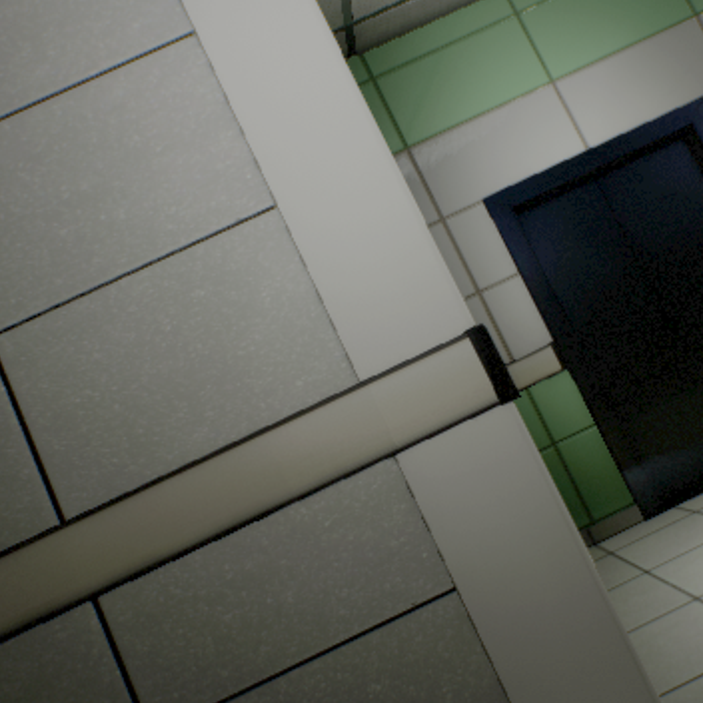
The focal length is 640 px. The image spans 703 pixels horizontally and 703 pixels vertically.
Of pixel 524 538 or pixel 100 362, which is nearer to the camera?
pixel 524 538

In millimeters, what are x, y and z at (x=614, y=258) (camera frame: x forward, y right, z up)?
(3872, 1638, 569)

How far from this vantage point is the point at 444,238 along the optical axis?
3873mm

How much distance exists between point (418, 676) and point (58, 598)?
2.63ft

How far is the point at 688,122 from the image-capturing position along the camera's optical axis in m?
3.81

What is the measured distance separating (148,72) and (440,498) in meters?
1.24

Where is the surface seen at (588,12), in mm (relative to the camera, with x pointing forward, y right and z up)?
(4003, 1501, 2118)

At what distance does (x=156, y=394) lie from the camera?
59.4 inches

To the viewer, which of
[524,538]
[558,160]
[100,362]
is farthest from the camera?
[558,160]

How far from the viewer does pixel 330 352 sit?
58.6 inches

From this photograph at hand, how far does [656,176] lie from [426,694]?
3.62 meters

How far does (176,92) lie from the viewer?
1.61 meters

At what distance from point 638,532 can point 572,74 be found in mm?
2779

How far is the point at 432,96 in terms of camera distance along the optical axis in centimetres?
401

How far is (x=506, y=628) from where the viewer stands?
1342 mm

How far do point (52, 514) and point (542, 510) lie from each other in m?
1.10

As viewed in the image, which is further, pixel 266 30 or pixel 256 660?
pixel 266 30

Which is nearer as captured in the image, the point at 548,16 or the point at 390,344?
the point at 390,344

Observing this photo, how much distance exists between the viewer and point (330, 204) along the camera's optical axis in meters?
1.51

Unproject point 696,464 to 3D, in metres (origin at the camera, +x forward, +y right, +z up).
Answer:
(3.65, 2.07, -0.68)

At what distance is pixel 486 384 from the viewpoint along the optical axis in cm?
140

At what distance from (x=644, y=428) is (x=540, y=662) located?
275 cm

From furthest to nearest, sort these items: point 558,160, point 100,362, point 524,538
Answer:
point 558,160 → point 100,362 → point 524,538
